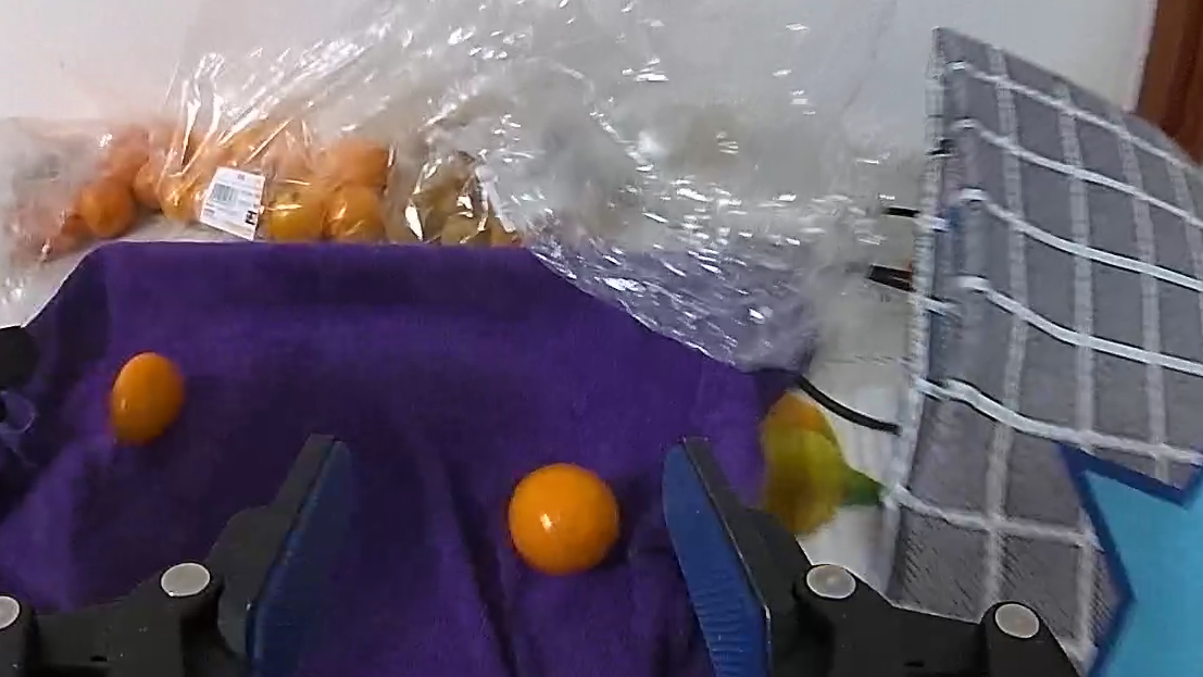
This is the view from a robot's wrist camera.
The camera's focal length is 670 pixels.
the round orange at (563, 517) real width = 3 centimeters
